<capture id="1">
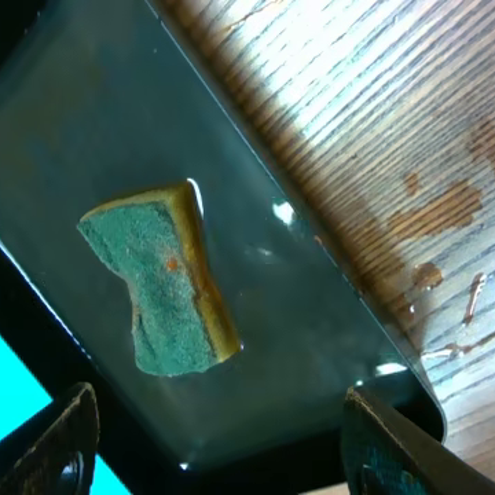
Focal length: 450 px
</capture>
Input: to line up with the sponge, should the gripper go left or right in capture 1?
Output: left
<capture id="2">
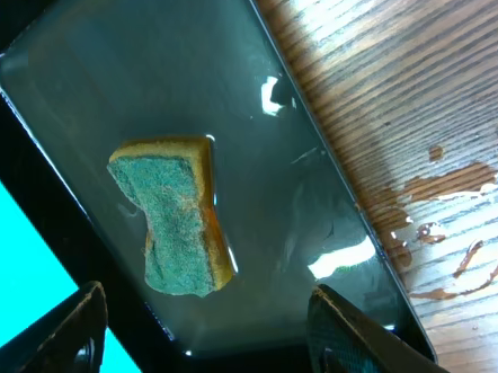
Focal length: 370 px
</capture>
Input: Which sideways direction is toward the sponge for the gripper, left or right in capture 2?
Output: left
